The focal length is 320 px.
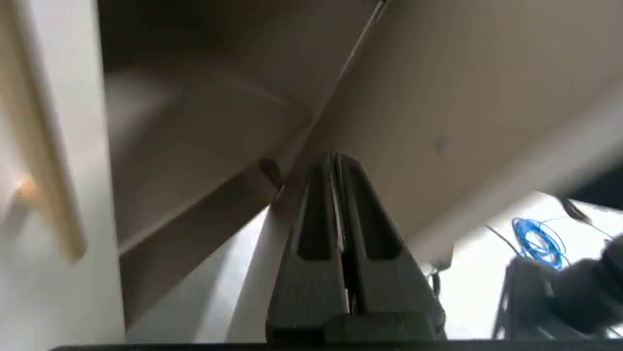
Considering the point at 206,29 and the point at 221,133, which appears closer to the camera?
the point at 221,133

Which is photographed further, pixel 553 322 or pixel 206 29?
pixel 206 29

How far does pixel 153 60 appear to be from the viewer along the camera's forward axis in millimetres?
483

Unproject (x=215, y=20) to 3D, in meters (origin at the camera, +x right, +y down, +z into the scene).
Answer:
(-0.167, -0.276, 0.552)

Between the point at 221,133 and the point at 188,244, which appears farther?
the point at 188,244

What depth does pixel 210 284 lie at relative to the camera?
0.734m

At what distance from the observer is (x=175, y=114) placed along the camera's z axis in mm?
432

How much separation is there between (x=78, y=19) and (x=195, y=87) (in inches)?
15.29

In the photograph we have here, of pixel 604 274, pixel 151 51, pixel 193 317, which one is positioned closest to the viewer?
pixel 604 274

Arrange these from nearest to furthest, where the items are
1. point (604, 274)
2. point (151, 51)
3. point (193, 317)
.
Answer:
point (604, 274)
point (151, 51)
point (193, 317)

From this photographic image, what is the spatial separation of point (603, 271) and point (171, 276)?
61.5cm

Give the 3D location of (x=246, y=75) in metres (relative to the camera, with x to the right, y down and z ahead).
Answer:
(-0.113, -0.181, 0.557)

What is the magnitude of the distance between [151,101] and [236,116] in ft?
0.382

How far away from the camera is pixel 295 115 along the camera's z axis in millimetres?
544

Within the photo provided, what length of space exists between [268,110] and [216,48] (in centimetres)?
16.4

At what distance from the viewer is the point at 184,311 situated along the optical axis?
67.5 centimetres

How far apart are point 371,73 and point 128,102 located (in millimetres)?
328

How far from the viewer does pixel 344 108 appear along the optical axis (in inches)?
19.51

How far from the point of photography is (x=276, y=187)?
2.216 feet

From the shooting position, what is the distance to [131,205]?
0.330 metres

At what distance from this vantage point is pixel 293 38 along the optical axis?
1.625 ft

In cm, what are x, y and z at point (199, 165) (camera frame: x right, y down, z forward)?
(-14.0, -1.7, 39.6)

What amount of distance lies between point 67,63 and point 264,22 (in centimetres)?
43.6
